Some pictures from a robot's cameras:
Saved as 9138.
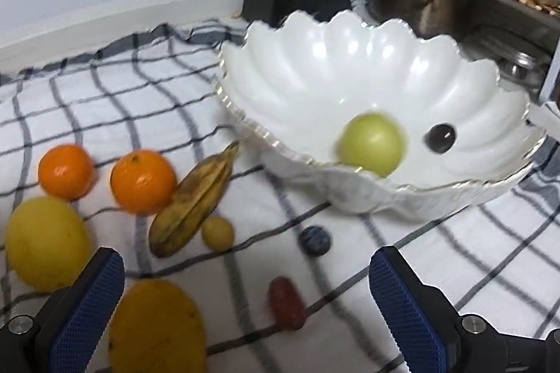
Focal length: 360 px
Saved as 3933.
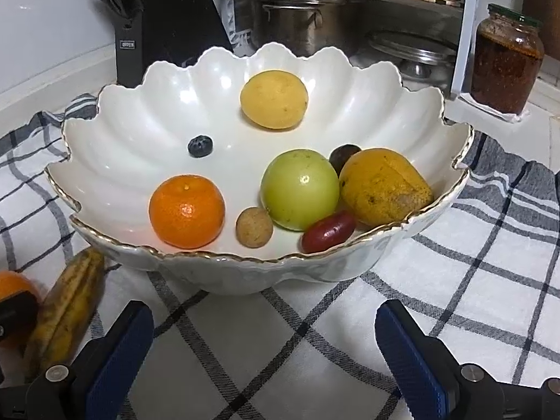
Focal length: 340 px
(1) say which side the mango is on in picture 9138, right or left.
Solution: left
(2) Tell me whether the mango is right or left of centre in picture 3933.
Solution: right
